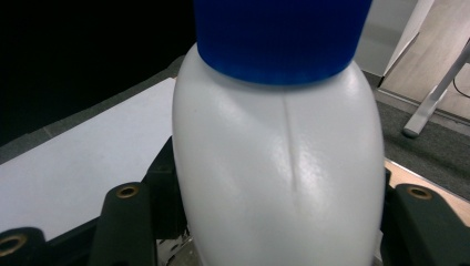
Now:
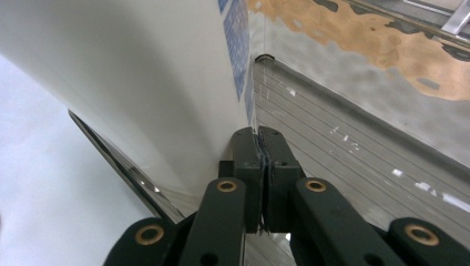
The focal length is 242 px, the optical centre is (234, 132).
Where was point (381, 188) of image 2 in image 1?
out of view
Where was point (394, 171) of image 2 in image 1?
out of view
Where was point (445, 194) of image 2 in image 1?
out of view
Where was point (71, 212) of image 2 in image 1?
out of view
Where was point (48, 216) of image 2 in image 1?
out of view
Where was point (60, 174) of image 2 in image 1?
out of view
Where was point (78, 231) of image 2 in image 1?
out of view
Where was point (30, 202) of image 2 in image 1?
out of view
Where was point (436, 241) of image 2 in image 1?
on the gripper
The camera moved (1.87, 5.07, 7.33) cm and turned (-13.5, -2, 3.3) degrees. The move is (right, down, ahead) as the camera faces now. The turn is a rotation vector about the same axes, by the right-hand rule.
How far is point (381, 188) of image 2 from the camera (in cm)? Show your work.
Match in image 1: out of view, so can't triangulate
Depth by eye ≈ 15.7 cm
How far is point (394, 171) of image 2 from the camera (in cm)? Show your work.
Match in image 1: out of view, so can't triangulate
Depth by eye ≈ 16.2 cm
